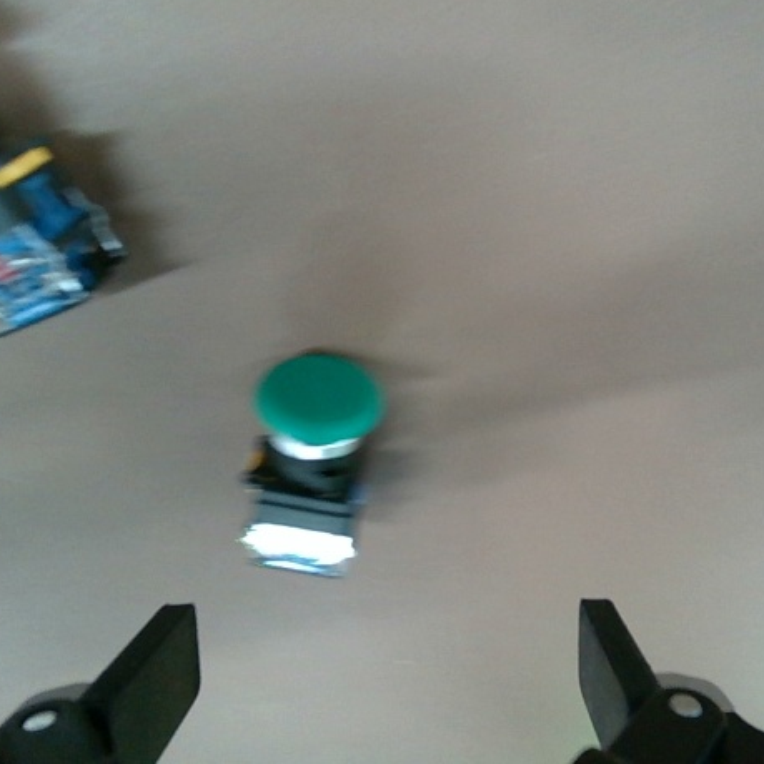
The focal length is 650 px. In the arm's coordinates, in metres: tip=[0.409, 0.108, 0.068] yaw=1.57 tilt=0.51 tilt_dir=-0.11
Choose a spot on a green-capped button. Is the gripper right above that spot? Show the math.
Green-capped button: pixel (315, 448)
Where the gripper would land: (415, 420)
Error right in the picture ≈ -0.028 m
Error up in the picture ≈ 0.014 m (as if seen from straight overhead; perspective puts the point's pixel below the landing spot)
Picture right, in the arm's axes = (cos(yaw), sin(yaw)) = (cos(1.57), sin(1.57)) = (0.001, 1.000)
Picture up, in the arm's axes = (-sin(yaw), cos(yaw)) = (-1.000, 0.001)
Move = error right × picture right + error up × picture up = -0.028 × (0.001, 1.000) + 0.014 × (-1.000, 0.001) = (-0.014, -0.028) m
New position = tip + move = (0.409, 0.108) + (-0.014, -0.028) = (0.395, 0.080) m
Distance to move = √((-0.014)² + (-0.028)²) = 0.031 m
Lined up (within 0.02 m)? 0.031 ≥ 0.02, so no
